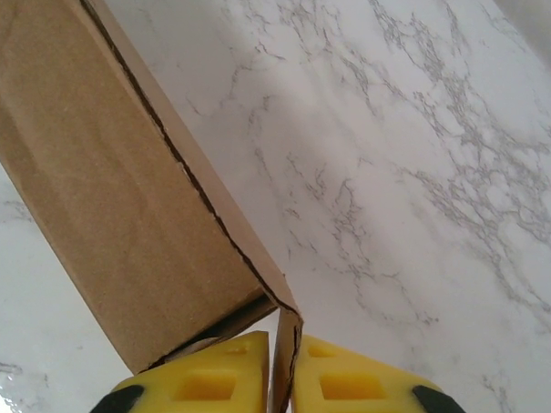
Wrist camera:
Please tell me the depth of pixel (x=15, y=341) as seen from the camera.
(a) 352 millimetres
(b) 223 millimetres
(b) 223 millimetres

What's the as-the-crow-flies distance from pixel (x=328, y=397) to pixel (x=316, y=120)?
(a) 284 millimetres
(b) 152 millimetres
(a) 284 millimetres

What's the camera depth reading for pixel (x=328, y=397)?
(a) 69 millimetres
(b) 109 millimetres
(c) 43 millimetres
(a) 69 millimetres

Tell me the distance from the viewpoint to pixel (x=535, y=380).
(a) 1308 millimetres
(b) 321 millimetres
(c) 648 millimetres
(b) 321 millimetres

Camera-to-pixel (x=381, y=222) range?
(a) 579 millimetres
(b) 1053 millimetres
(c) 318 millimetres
(c) 318 millimetres

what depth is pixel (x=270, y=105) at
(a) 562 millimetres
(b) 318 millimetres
(b) 318 millimetres

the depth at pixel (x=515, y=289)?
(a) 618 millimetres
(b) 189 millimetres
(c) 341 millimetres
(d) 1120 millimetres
(c) 341 millimetres

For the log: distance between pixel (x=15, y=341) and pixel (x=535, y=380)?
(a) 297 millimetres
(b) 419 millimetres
(b) 419 millimetres

